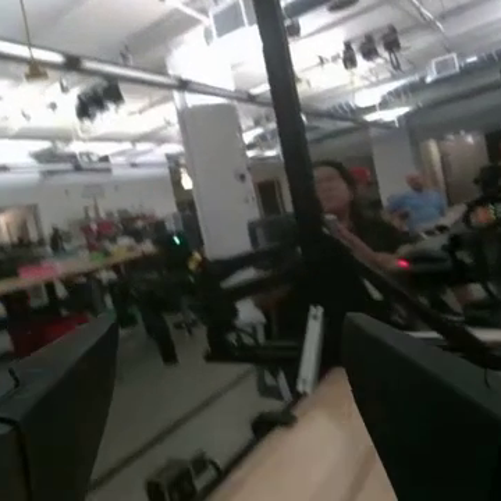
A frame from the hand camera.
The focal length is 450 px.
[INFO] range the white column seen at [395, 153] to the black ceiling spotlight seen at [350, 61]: 1.057 m
